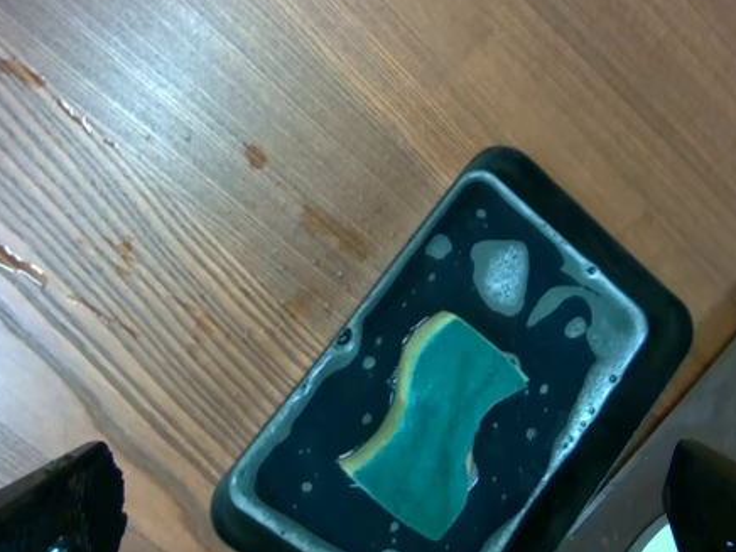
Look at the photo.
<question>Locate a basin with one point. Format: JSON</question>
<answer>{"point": [647, 318]}</answer>
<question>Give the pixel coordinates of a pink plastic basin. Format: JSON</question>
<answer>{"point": null}</answer>
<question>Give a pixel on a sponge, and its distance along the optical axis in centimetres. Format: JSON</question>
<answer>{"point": [434, 421], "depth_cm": 33}</answer>
